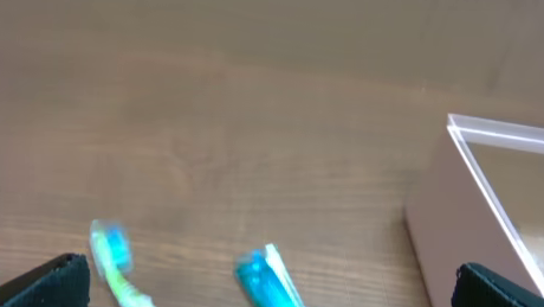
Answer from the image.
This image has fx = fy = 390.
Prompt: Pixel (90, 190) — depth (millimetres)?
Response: I'd say 337 millimetres.

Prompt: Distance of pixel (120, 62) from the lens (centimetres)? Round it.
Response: It's roughly 55 centimetres from the lens.

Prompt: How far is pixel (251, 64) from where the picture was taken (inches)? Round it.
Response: 24 inches from the camera.

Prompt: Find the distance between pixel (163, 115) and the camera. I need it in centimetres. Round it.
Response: Pixel (163, 115) sits about 45 centimetres away.

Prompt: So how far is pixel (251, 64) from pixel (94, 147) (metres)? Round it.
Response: Roughly 0.29 metres.

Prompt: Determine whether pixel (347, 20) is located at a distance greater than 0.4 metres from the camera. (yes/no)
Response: yes

